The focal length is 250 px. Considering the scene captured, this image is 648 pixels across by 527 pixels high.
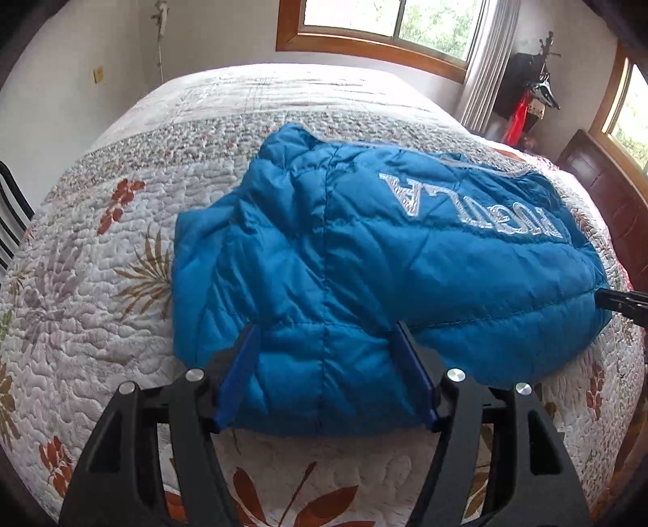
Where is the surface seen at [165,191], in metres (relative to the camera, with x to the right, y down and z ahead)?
(-0.195, -0.093, 0.249)

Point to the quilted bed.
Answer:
(101, 283)

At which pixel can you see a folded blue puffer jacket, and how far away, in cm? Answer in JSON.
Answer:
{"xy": [365, 259], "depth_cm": 13.1}

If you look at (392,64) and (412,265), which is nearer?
(412,265)

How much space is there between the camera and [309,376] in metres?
0.11

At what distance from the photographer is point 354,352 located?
114 mm

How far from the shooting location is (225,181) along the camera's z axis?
26.4cm

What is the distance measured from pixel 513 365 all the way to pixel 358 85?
0.91 metres

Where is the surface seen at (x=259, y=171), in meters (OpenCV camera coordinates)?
(-0.049, -0.071, 0.171)

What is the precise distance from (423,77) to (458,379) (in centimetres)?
208.2

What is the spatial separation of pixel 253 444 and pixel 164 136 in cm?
49.9

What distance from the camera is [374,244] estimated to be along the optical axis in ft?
0.44

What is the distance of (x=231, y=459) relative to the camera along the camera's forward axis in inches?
4.25

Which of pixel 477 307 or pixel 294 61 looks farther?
pixel 294 61

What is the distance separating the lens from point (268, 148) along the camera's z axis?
190 millimetres

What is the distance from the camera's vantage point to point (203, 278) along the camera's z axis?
138mm

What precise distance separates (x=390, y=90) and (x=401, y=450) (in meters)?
1.01

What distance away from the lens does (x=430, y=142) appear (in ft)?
1.33

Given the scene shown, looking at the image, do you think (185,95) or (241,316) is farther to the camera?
(185,95)
